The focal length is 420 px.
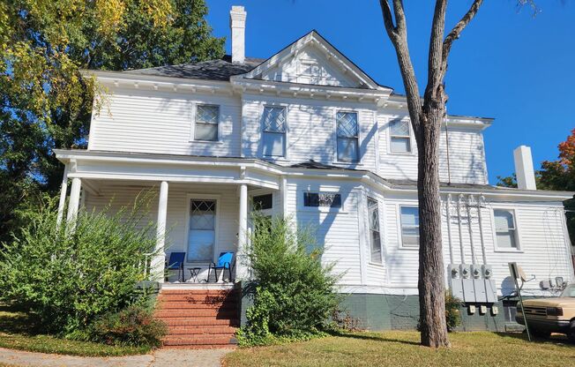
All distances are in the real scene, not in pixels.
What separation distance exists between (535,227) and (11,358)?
15.6 meters

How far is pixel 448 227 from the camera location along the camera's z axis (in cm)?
1427

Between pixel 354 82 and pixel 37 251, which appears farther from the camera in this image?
pixel 354 82

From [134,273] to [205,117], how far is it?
6.84 meters

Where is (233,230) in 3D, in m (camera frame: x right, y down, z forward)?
(-1.76, 1.53, 13.48)

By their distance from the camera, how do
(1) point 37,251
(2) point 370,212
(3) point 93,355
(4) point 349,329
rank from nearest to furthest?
(3) point 93,355 → (1) point 37,251 → (4) point 349,329 → (2) point 370,212

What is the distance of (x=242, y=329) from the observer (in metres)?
9.34

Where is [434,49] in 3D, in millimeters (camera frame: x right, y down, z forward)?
(3474, -3161, 9836)

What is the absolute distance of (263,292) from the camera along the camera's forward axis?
31.1 feet

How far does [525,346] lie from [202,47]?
2184cm

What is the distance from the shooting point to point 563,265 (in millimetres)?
14500

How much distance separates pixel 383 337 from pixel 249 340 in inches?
125

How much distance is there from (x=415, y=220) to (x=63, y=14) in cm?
1173

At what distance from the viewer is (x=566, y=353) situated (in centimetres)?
843

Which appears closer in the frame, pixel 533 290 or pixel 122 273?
pixel 122 273

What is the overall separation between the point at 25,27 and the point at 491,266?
1551 centimetres

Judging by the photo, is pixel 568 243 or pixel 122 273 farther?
pixel 568 243

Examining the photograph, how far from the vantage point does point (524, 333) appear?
11.7 metres

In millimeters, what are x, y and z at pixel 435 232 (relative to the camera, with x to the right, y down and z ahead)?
(3223, 1068, 9070)

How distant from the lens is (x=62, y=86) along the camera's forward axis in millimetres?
10250

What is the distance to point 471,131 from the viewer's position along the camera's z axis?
1645 cm

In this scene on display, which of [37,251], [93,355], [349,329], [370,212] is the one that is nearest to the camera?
[93,355]

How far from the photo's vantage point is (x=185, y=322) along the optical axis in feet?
30.8
